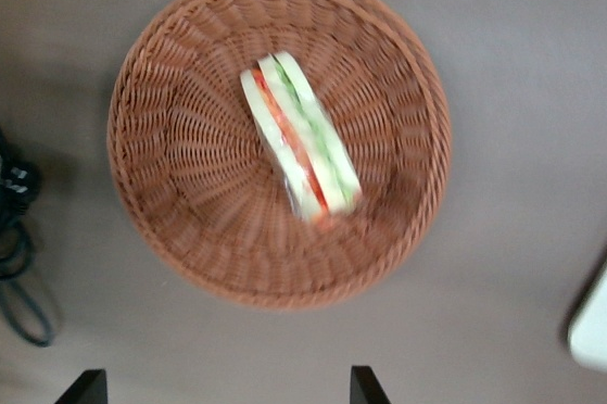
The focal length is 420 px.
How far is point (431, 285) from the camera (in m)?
0.45
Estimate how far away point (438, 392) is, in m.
0.49
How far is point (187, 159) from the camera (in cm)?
41.1
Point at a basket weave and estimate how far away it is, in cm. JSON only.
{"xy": [204, 198], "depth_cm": 42.0}
